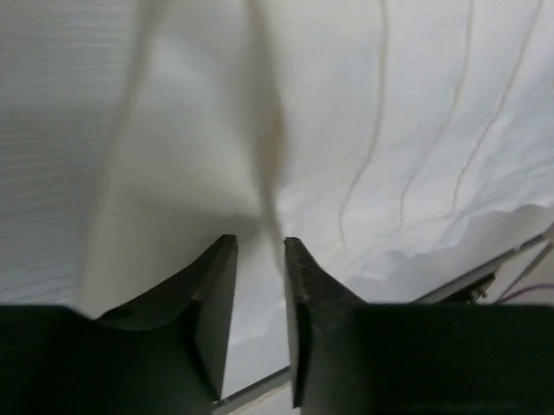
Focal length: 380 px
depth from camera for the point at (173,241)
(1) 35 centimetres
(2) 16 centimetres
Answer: 2
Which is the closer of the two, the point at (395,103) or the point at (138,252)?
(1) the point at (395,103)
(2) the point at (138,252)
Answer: 2
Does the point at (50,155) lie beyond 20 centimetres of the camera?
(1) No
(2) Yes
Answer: 1
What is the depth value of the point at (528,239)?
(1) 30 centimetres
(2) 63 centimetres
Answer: 2
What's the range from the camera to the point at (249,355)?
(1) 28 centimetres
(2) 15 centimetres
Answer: 1
